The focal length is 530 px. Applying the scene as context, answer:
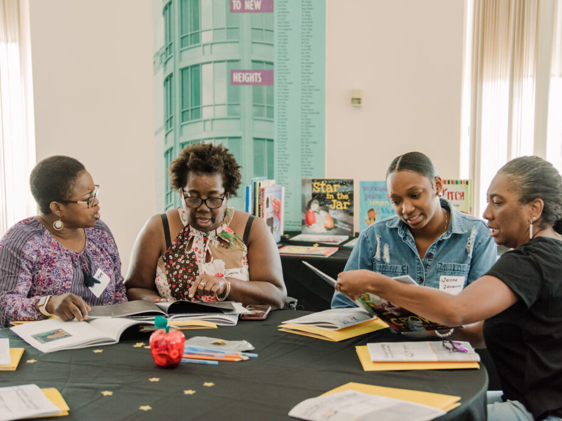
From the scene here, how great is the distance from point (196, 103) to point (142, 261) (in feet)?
6.38

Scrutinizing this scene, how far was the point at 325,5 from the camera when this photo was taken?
380 cm

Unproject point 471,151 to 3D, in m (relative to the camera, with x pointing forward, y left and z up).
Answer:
(4.76, -1.70, 0.53)

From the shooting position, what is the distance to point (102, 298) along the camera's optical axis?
7.53 feet

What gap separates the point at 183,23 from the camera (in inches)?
159

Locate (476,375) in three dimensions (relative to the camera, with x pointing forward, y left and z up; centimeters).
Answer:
(138, -51, -43)

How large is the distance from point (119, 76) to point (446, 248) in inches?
118

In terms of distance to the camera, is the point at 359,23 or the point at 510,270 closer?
the point at 510,270

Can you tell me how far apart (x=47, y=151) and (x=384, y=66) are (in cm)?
270

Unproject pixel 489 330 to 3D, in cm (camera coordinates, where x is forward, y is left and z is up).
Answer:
(166, -65, -37)

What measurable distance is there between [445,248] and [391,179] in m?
0.37

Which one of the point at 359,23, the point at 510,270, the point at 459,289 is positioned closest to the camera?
the point at 510,270

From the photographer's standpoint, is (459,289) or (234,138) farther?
(234,138)

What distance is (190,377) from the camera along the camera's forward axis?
54.4 inches

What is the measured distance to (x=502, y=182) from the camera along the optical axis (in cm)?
168

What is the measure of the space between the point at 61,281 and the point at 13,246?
0.23 metres

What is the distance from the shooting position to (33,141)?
16.3 ft

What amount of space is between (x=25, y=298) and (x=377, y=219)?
2.24 metres

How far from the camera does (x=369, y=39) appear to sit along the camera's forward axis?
3.79 metres

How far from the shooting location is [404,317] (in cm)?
161

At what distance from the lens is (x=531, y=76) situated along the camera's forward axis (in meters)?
4.48

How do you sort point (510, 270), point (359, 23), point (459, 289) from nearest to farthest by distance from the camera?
point (510, 270) → point (459, 289) → point (359, 23)

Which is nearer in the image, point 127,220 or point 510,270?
point 510,270
